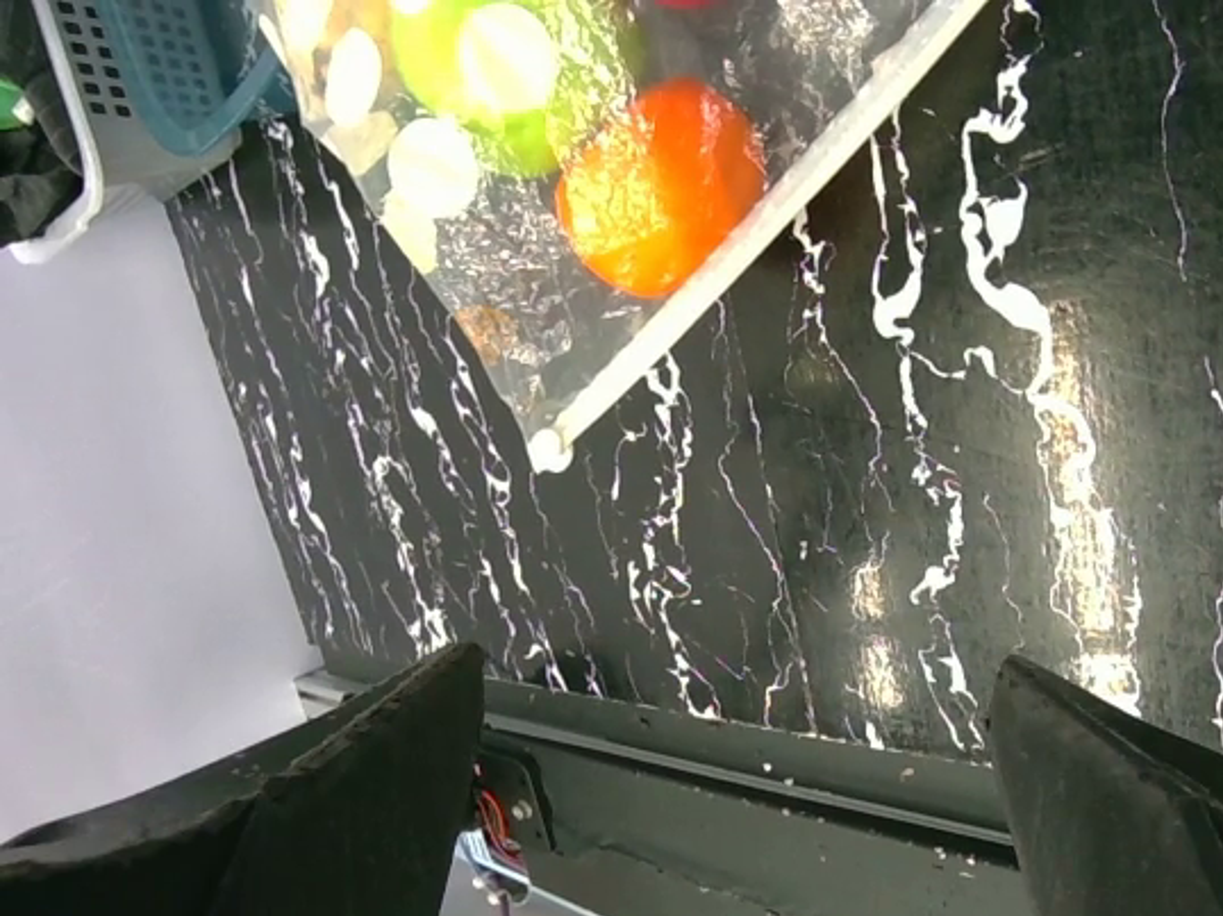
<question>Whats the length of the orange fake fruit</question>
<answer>Approx. 72 millimeters</answer>
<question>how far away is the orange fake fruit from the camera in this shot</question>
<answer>Approx. 292 millimeters</answer>
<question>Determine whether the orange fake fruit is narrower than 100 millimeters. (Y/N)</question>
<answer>Y</answer>
